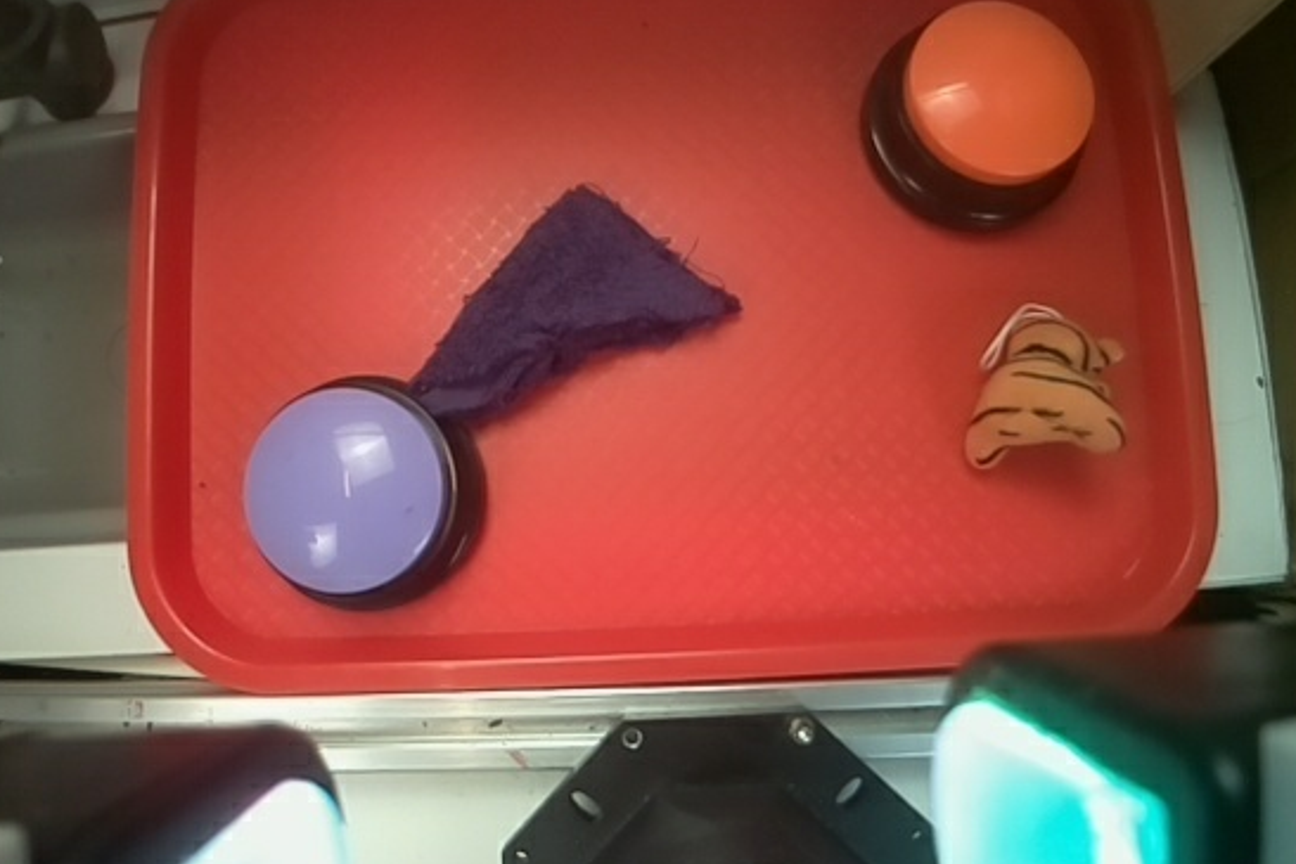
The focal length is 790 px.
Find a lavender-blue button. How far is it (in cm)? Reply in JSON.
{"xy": [356, 488], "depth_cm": 26.8}
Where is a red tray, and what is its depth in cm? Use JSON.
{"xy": [828, 555], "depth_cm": 29.8}
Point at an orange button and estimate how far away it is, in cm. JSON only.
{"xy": [996, 102], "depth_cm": 27.2}
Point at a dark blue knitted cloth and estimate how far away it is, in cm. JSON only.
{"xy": [560, 320], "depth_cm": 28.1}
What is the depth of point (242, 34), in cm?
30.9
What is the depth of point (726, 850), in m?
0.214
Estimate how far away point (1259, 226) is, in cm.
31.3
